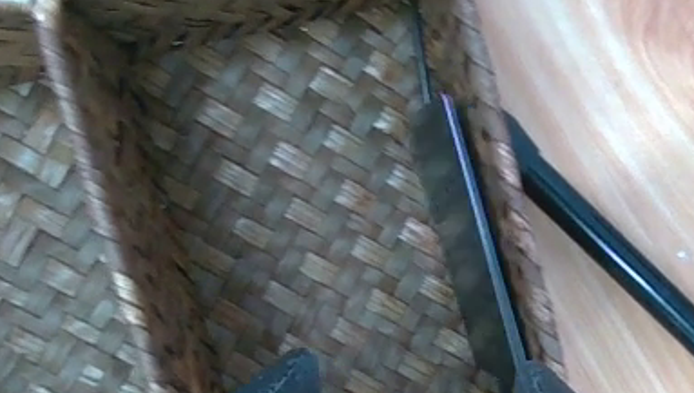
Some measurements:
What's the distance to the spot at pixel (540, 210) from the camera position?
1) 0.768 meters
2) 0.449 meters
3) 0.262 meters

3) 0.262 meters

how far between the spot at pixel (131, 64) and the spot at pixel (482, 196)
1) 0.124 meters
2) 0.056 meters

1) 0.124 meters

Guess how far the spot at pixel (620, 364) is from the lens.
1) 1.135 meters
2) 0.261 meters
3) 0.544 meters

2) 0.261 meters

Which one is more in the foreground, the spot at pixel (482, 196) or the spot at pixel (200, 127)?
1) the spot at pixel (200, 127)
2) the spot at pixel (482, 196)

2) the spot at pixel (482, 196)

does the spot at pixel (131, 64) exceed 0.2 meters in distance from the camera
1) Yes
2) No

1) Yes

depth from camera for the spot at pixel (511, 80)
1) 0.263 meters
2) 1.070 meters
3) 0.530 meters

1) 0.263 meters

What's the distance from my viewpoint to the spot at pixel (629, 102)?
1) 0.183 meters
2) 0.263 meters

2) 0.263 meters

